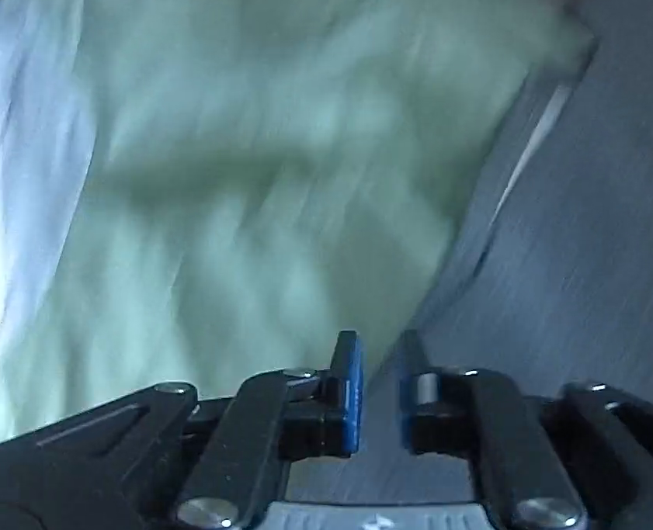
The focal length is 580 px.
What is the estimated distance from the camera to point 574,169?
324 millimetres

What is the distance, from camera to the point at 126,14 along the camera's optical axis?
0.281 metres

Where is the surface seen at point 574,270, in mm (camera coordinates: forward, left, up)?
(298, -136, -5)

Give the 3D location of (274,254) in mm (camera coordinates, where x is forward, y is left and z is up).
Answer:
(260, 23, 4)

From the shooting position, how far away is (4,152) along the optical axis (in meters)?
0.232

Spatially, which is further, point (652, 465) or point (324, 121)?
point (324, 121)

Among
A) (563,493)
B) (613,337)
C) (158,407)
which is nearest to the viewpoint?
(563,493)

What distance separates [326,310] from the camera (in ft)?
0.835

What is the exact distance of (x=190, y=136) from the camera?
0.263m

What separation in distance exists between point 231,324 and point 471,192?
5.53 inches

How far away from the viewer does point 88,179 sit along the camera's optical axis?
244 millimetres

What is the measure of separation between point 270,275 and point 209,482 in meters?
0.189

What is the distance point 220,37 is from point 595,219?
23.9 centimetres

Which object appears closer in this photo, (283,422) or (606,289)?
(283,422)

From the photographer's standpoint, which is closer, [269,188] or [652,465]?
[652,465]

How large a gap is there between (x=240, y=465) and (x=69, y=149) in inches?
8.49

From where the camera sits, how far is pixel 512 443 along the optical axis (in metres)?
0.078

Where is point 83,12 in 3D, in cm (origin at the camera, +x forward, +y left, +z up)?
(27.1, 13.4, 13.2)

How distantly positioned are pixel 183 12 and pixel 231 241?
0.137m

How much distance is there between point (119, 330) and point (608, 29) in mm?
434

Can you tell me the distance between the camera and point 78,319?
226 mm

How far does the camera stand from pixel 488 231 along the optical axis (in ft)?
0.952

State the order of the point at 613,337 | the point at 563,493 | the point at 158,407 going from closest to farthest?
the point at 563,493, the point at 158,407, the point at 613,337
